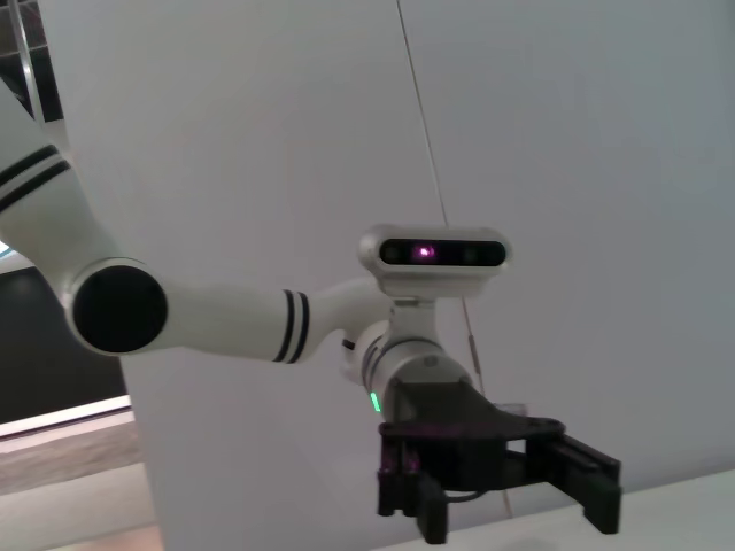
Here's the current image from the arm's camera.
**Question:** Depth reading at the spot at (x=563, y=140)? (in cm)
**Answer:** 80.4

**Question:** Depth of the spot at (x=637, y=397) from the viewer? (in cm)
**Answer:** 80.5

**Question:** How far would I have to move to get from the spot at (x=340, y=276) to the spot at (x=697, y=289) in a straight line? (in cm)
**Answer:** 41.3

**Question:** How much farther into the scene does the spot at (x=489, y=118) lie than the spot at (x=21, y=171)? (in cm)
**Answer:** 39.3

**Question:** How far away does the spot at (x=340, y=276) sit from the point where this was shot? (in cm)
**Answer:** 79.0

**Question:** Where along the depth axis is the spot at (x=473, y=358), counting from the camera? (in cm)
**Answer:** 79.5

**Question:** how far away is the spot at (x=697, y=289) from the camera in this shot
(in cm)
**Answer:** 81.0

